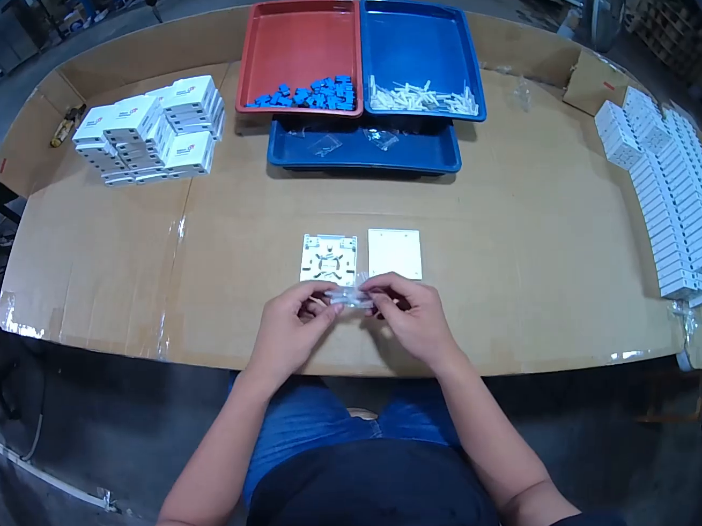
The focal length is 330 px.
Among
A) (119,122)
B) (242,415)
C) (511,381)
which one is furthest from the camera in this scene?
(511,381)

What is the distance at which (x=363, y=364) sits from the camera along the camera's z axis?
485mm

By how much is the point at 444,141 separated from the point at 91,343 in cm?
78.9

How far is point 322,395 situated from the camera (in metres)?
0.513

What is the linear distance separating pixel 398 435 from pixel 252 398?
23.0 cm

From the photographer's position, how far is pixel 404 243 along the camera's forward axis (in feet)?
1.794

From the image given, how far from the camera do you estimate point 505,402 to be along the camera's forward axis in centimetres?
100.8

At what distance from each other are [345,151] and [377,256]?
0.733ft

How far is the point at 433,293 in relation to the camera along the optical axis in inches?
15.57

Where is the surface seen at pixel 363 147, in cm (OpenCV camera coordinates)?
(2.9, -22.3, 61.3)

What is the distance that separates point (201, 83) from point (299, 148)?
9.47 inches

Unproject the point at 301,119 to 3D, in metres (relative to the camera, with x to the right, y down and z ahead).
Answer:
(-0.093, -0.293, 0.622)

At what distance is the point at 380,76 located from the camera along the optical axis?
1.949 ft

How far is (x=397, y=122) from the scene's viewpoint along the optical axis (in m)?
0.627

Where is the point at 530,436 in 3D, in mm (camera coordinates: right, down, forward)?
(769, 686, 1081)

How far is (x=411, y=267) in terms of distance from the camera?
534 mm

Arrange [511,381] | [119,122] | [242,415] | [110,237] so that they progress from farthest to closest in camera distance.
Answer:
[511,381] > [110,237] > [119,122] > [242,415]

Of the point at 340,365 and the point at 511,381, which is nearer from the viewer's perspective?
the point at 340,365

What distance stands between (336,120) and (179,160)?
323 mm

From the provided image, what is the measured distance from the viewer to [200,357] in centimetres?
47.3

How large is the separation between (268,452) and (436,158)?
598mm

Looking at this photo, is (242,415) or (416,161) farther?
(416,161)
